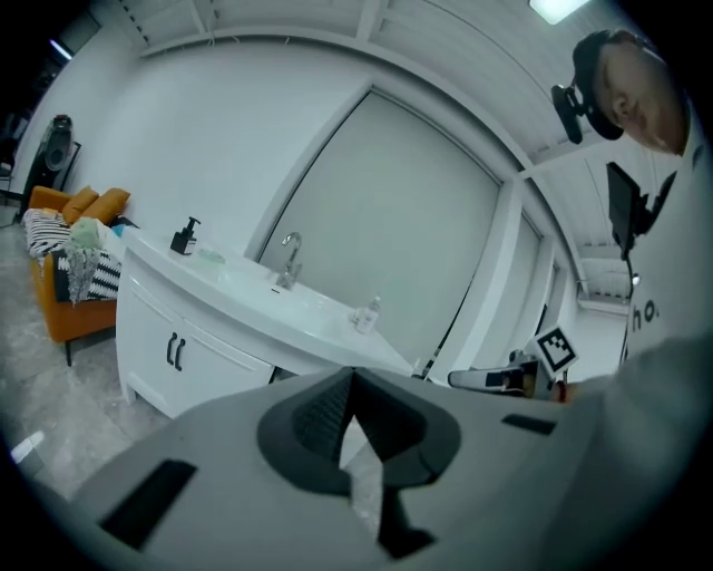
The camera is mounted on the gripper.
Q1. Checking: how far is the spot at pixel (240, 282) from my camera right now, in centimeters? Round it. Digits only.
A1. 58

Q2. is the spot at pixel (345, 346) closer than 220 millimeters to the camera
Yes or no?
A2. no

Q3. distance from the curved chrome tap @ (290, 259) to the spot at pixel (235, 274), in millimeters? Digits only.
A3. 259

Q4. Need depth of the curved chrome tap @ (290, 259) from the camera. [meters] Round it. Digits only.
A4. 0.78

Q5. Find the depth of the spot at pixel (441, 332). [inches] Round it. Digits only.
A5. 52

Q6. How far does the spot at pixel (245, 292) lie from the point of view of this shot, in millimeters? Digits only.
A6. 527

